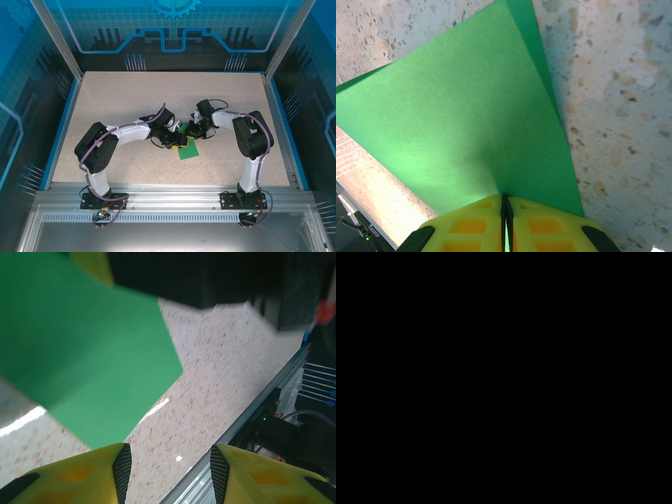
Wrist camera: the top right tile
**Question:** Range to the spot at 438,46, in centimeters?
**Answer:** Around 6.7 cm

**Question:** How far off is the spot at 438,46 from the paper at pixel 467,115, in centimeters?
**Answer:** Around 2.5 cm

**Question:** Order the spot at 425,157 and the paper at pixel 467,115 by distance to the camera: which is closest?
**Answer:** The paper at pixel 467,115

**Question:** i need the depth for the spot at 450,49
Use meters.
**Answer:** Around 0.065 m

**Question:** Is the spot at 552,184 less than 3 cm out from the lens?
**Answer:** No

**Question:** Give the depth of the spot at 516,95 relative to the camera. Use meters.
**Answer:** Around 0.062 m

